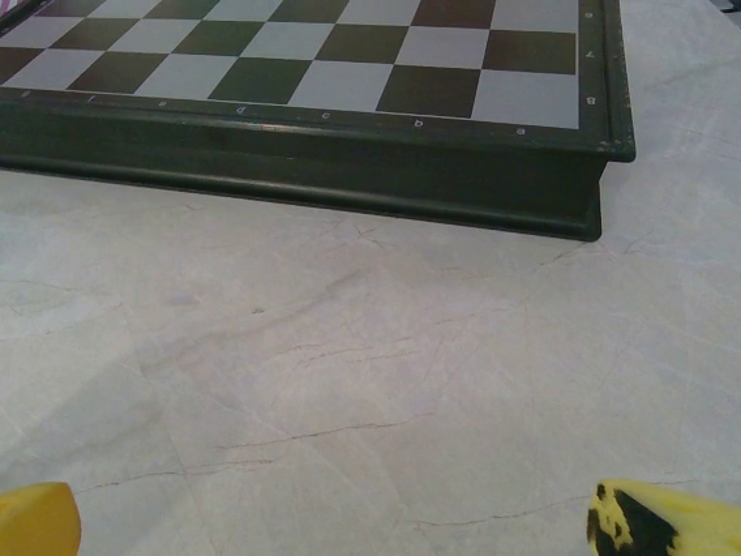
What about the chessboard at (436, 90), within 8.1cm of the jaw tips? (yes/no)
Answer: No
